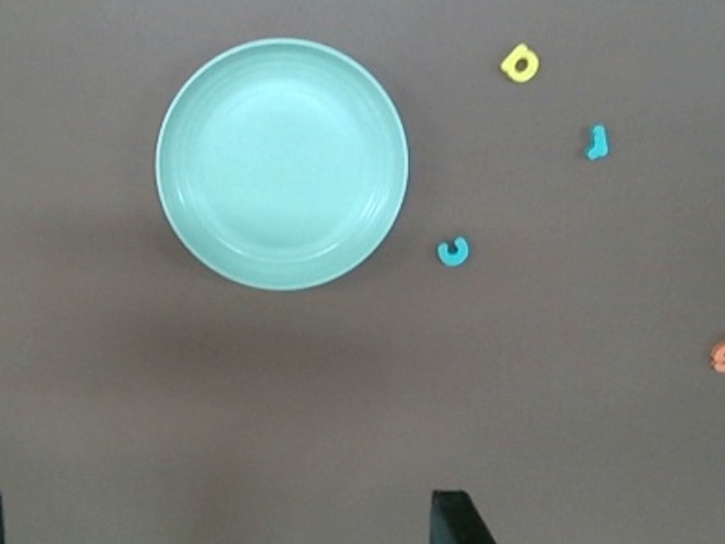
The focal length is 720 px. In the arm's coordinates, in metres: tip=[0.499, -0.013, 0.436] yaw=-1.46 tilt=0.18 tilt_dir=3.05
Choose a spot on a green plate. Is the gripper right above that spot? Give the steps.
Green plate: pixel (282, 151)
Spot straight below the gripper: (270, 168)
Offset right in the picture ≈ 0.009 m
Offset up in the picture ≈ 0.013 m
Picture right, in the arm's axes = (cos(yaw), sin(yaw)) = (cos(-1.46), sin(-1.46)) = (0.111, -0.994)
Picture up, in the arm's axes = (-sin(yaw), cos(yaw)) = (0.994, 0.111)
Move = offset right × picture right + offset up × picture up = 0.009 × (0.111, -0.994) + 0.013 × (0.994, 0.111) = (0.014, -0.008) m
New position = tip + move = (0.499, -0.013) + (0.014, -0.008) = (0.513, -0.021) m
Length of the move = √(0.014² + (-0.008)²) = 0.016 m
Lined up (within 0.02 m)? 0.016 < 0.02, so yes
